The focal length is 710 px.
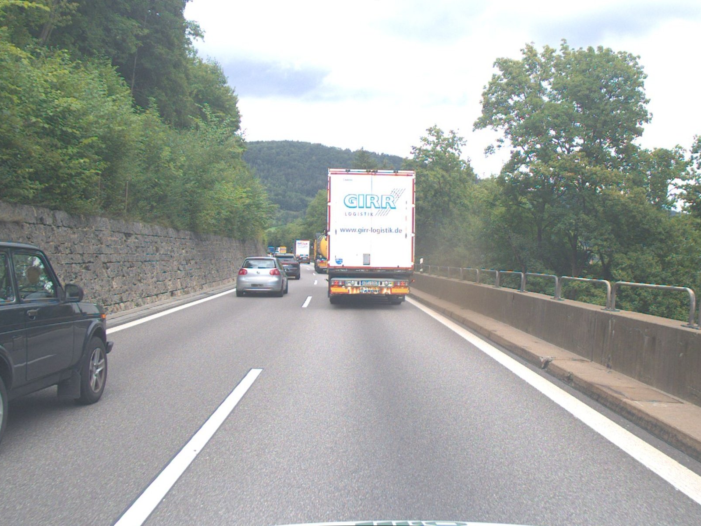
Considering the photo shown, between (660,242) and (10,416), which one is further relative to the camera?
(660,242)

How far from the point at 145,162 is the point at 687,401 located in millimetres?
20282

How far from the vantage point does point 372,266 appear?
1992cm

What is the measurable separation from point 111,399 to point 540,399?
182 inches

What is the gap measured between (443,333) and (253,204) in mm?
36262

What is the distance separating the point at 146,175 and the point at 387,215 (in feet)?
28.8

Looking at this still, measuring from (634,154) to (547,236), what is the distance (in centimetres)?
600

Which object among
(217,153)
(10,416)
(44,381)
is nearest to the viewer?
(44,381)

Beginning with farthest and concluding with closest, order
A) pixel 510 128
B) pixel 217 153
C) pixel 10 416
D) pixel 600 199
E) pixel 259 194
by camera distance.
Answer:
pixel 259 194 → pixel 510 128 → pixel 217 153 → pixel 600 199 → pixel 10 416

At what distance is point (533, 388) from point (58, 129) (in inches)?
462

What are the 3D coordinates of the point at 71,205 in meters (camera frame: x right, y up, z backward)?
(-6.47, 1.27, -16.61)

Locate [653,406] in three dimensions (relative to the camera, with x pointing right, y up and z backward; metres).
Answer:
(2.92, -1.32, -6.74)

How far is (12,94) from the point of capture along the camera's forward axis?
15.3 metres

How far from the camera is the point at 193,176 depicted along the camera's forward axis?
97.7ft

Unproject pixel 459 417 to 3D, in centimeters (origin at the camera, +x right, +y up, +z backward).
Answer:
(105, -142, -681)

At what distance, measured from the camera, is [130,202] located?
2220 cm

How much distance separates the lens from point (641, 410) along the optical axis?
22.2 feet

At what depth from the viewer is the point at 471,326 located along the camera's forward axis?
615 inches

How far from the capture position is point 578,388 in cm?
834

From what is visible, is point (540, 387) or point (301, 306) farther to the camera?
point (301, 306)

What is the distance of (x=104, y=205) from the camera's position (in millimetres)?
19696

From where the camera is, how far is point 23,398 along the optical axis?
5.87 metres

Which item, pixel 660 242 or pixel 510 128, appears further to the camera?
pixel 510 128
